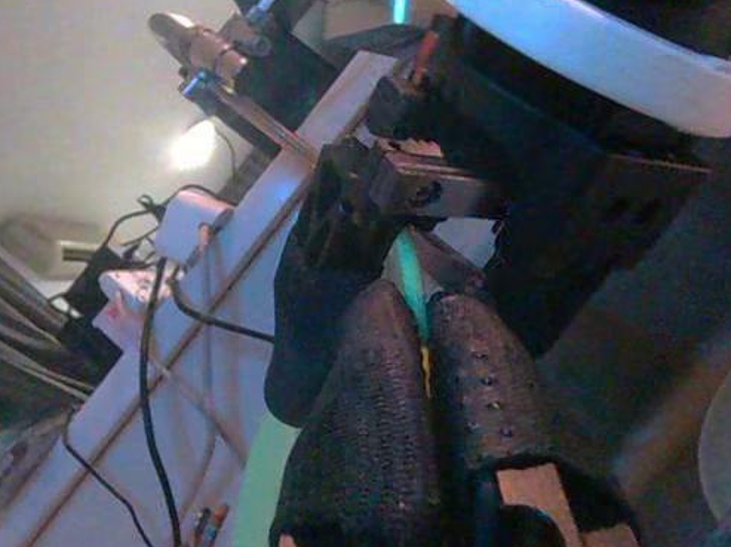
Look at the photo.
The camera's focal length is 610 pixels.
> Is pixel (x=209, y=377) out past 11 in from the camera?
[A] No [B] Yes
B
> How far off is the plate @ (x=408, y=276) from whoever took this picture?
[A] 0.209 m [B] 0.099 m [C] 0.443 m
B
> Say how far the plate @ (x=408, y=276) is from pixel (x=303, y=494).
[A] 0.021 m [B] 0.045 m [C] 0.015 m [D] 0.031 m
B
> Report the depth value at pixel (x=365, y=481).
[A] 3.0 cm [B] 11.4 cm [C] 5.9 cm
C
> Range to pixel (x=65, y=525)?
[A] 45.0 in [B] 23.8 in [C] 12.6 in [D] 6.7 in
B
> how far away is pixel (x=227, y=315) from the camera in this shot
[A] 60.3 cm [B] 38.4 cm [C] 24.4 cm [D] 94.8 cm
A
